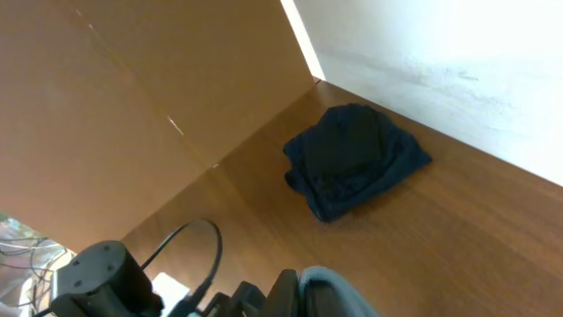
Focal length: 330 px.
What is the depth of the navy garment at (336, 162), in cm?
75.2
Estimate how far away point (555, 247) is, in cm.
50.1
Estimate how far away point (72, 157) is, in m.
0.749
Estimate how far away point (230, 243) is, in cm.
75.0
